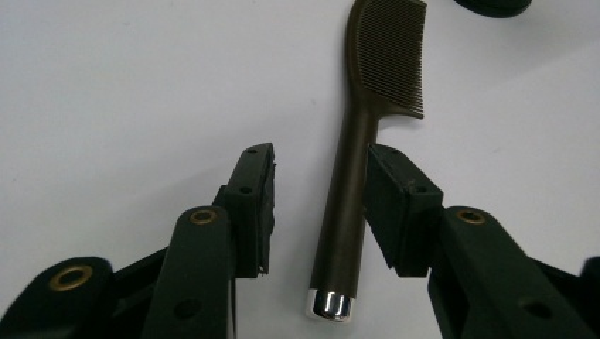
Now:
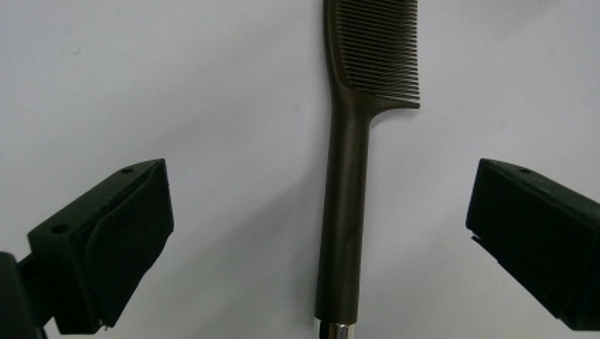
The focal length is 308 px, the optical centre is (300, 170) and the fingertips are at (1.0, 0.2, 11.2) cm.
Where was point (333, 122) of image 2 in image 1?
[346, 116]
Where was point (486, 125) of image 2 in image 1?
[480, 147]
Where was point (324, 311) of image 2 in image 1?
[321, 281]
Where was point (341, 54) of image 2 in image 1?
[358, 58]
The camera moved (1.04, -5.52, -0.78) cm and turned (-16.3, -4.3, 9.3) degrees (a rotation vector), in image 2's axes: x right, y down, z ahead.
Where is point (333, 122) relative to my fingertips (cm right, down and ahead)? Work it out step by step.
In image 1: (346, 116)
Lens distortion: small
With the camera's turn undone = (346, 116) rotated by (16.3, 4.3, -9.3) degrees = (358, 7)
Shift in y = 7 - 122 = -115 px
Pixels from centre = 7 - 170 = -163 px
Depth = (focal length * move down - pixels from centre * move ahead) / shift = (308 * (-5.52) - (-163) * (-0.78)) / (-115) = (-1700.16 - 127.14) / (-115) = -1827.3 / (-115) = 15.9 cm
Right of the camera = (x - centre x) * depth / focal length = (333 - 300) * 15.9 / 308 = 1.7 cm
Down from the camera = (y - centre y) * depth / focal length = (122 - 170) * 15.9 / 308 = -2.5 cm
From the fingertips = (right, down, depth) - fingertips = (1.7, -2.5, 15.9) - (1.0, 0.2, 11.2) = (0.7, -2.7, 4.7) cm
Between the fingers? no
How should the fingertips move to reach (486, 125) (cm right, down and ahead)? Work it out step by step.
In image 1: (480, 147)
Lens distortion: small
With the camera's turn undone = (480, 147) rotated by (16.3, 4.3, -9.3) degrees = (515, 15)
Shift in y = 15 - 125 = -110 px
Pixels from centre = 15 - 170 = -155 px
Depth = (focal length * move down - pixels from centre * move ahead) / shift = (308 * (-5.52) - (-155) * (-0.78)) / (-110) = (-1700.16 - 120.9) / (-110) = -1821.06 / (-110) = 16.6 cm
Right of the camera = (x - centre x) * depth / focal length = (486 - 300) * 16.6 / 308 = 10.0 cm
Down from the camera = (y - centre y) * depth / focal length = (125 - 170) * 16.6 / 308 = -2.4 cm
From the fingertips = (right, down, depth) - fingertips = (10.0, -2.4, 16.6) - (1.0, 0.2, 11.2) = (9.0, -2.6, 5.4) cm
Between the fingers? no
